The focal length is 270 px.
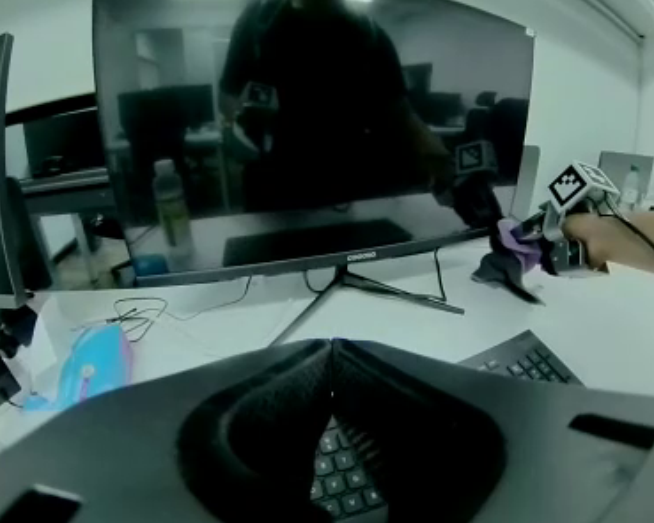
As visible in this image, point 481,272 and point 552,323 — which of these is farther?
point 481,272

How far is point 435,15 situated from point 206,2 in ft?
0.946

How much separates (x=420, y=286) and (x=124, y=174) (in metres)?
0.513

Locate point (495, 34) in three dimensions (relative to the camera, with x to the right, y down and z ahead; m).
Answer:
(0.261, -0.333, 0.273)

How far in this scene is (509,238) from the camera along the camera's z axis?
419mm

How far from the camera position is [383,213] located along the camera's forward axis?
375mm

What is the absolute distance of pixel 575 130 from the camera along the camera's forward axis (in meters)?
0.899

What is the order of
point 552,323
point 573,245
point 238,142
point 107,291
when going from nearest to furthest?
point 238,142
point 573,245
point 552,323
point 107,291

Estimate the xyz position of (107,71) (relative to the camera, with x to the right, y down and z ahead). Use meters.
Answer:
(-0.243, -0.192, 0.195)

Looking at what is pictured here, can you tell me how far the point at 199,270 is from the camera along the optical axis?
34.5 centimetres

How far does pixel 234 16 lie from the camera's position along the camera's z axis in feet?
0.665

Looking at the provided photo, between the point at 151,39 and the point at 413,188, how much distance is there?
1.257 ft

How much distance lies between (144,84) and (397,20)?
31.2cm

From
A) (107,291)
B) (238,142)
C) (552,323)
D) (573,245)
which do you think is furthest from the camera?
(107,291)

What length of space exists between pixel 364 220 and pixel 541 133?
1088mm

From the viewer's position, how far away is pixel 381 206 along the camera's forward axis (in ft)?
1.209

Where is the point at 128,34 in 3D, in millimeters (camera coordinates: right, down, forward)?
(-216, -228, 181)

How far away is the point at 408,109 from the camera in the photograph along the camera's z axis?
12.00 inches

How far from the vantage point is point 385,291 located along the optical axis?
1.610 ft

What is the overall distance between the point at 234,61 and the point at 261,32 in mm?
44

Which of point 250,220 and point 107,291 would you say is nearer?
point 250,220

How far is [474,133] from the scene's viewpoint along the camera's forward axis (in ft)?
1.143

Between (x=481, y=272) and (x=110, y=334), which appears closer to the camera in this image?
(x=110, y=334)
